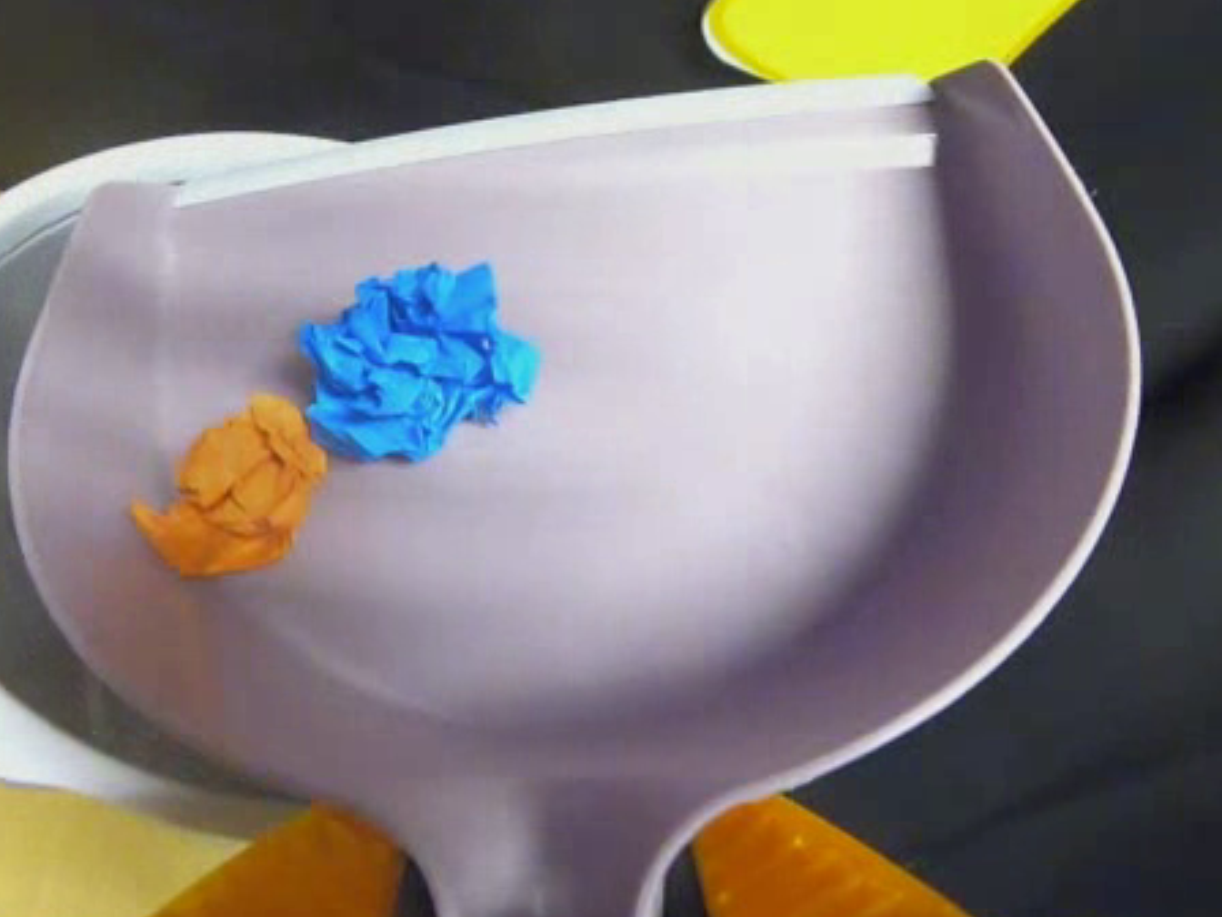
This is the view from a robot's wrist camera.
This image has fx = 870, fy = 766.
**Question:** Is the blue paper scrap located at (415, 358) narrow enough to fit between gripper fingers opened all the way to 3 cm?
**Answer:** No.

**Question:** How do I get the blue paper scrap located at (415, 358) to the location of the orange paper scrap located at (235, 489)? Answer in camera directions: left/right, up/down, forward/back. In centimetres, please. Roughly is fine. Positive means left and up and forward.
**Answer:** 4, -3, 0

